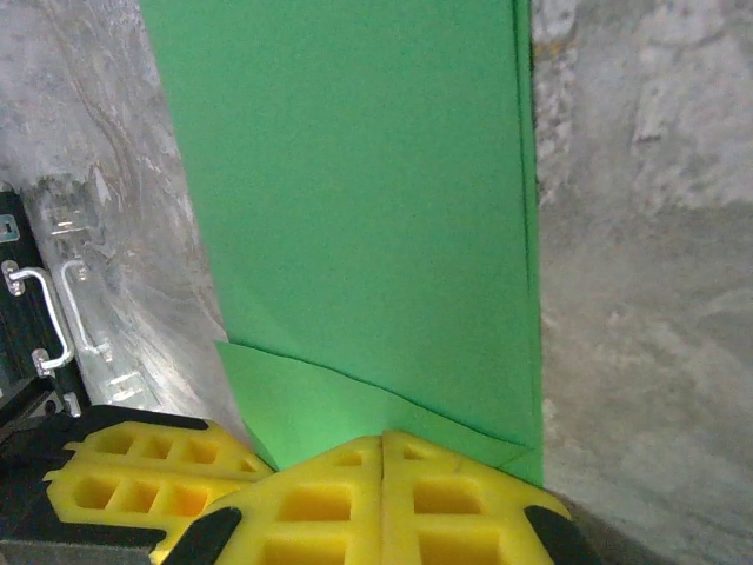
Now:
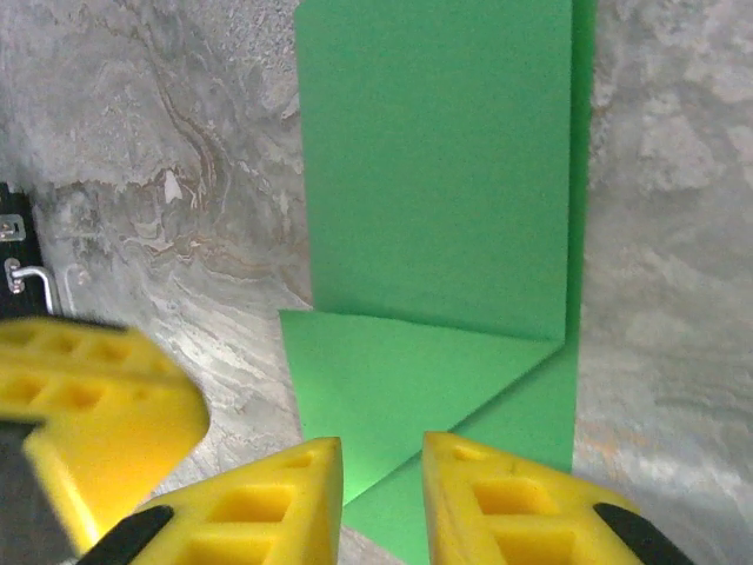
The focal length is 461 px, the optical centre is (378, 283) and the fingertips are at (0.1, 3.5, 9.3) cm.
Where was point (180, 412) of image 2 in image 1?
out of view
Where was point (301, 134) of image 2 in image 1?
[174, 121]
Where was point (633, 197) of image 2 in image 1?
[627, 219]
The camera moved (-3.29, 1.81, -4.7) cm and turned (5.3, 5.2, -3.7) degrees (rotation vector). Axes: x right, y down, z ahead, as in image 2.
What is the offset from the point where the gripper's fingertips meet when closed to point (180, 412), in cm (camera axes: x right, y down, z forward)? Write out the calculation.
Same point in image 1: out of view, so can't triangulate
Depth by eye ≈ 11.8 cm
Right of the camera = (x − centre x) × depth / focal length = (180 − 378) × 11.8 / 461 = -5.1 cm
Down from the camera = (y − centre y) × depth / focal length = (412 − 283) × 11.8 / 461 = 3.3 cm
Offset = (right, down, depth) − fingertips = (-5.1, 3.3, 11.8) − (0.1, 3.5, 9.3) = (-5.2, -0.2, 2.5) cm
Between the fingers? no
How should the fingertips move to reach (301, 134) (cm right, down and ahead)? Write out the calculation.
Same point in image 1: (174, 121)
Lens distortion: small
Corrected for the turn = (174, 121) rotated by (-5.3, -5.2, 3.7) degrees = (139, 147)
Disparity in x = 139 − 301 = -162 px
Pixels from centre = 139 − 378 = -239 px
Depth = (focal length × move right − pixels from centre × move ahead) / disparity = (461 × (-3.29) − (-239) × (-4.7)) / (-162) = (-1516.69 − 1123.3) / (-162) = -2639.99 / (-162) = 16.3 cm
Right of the camera = (x − centre x) × depth / focal length = (301 − 378) × 16.3 / 461 = -2.7 cm
Down from the camera = (y − centre y) × depth / focal length = (134 − 283) × 16.3 / 461 = -5.3 cm
Offset = (right, down, depth) − fingertips = (-2.7, -5.3, 16.3) − (0.1, 3.5, 9.3) = (-2.8, -8.8, 7.0) cm
Between the fingers? no
